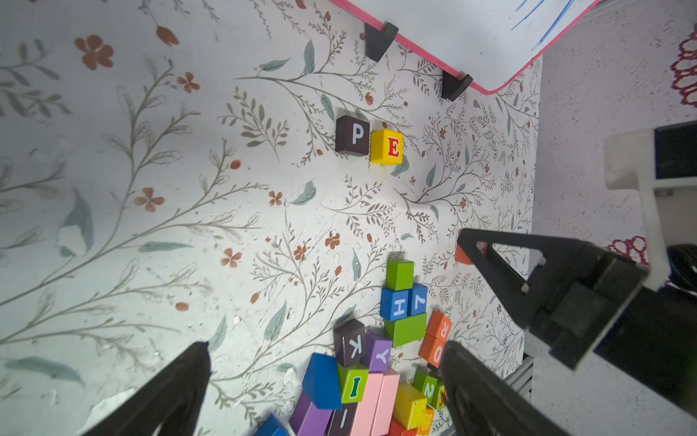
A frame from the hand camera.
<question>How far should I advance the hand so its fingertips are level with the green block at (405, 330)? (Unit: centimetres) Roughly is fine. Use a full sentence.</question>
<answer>Depth-wise, along the approach, the green block at (405, 330) lies in front of the fingers by 13 centimetres.</answer>
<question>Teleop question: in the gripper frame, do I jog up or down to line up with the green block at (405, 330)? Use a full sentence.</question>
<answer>In the gripper's frame, pointing straight at the green block at (405, 330) requires the gripper to move down.</answer>
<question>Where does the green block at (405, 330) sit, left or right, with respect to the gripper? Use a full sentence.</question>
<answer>Horizontally, the green block at (405, 330) is offset from the gripper to the right.</answer>
